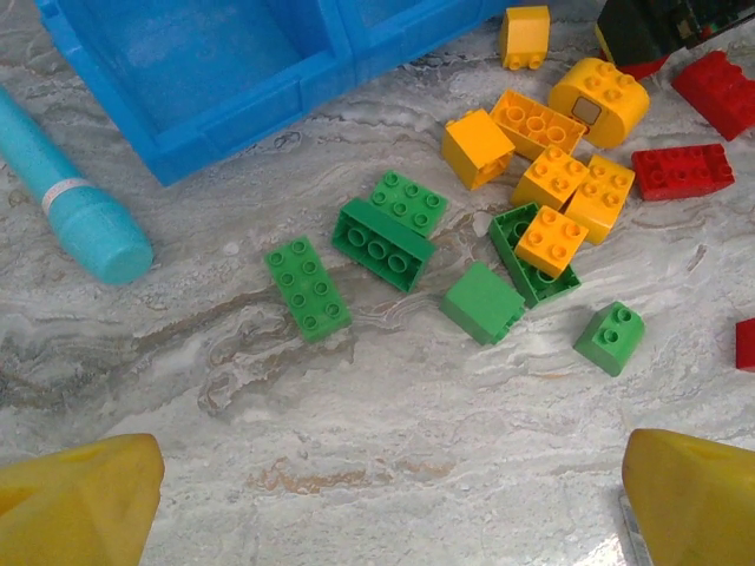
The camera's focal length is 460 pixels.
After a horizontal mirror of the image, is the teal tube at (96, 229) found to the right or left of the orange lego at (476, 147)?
Right
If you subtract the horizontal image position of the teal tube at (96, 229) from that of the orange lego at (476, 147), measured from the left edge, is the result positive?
Yes
